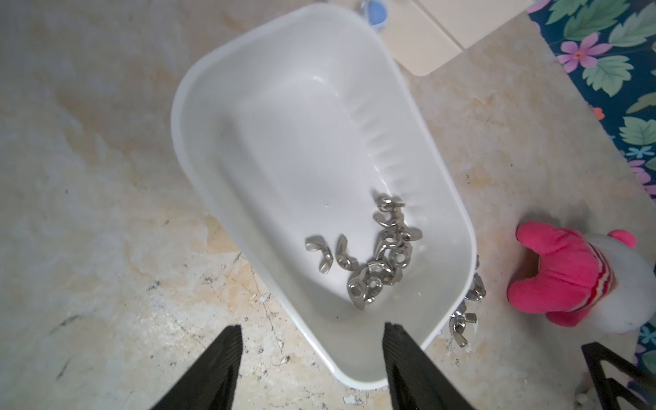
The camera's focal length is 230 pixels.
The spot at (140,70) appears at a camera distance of 16.5 centimeters.
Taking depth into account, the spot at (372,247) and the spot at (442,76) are 20.6 centimeters apart.
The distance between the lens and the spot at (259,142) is 19.4 centimeters.
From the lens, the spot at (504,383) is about 30.7 centimeters away.
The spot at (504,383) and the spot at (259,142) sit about 42.0 centimeters from each other.
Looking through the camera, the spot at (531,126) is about 32.5 centimeters away.
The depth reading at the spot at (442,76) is 26.7 centimeters.
